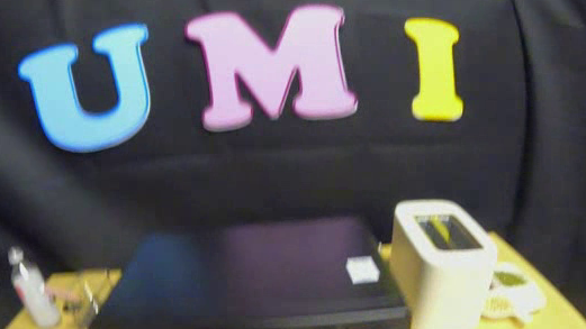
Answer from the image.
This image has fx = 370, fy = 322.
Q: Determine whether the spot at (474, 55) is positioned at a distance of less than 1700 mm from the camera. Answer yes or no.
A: Yes.
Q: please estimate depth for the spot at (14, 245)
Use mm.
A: 713 mm.
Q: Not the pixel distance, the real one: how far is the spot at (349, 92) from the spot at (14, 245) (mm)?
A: 923 mm.
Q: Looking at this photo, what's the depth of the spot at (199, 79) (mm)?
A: 766 mm.
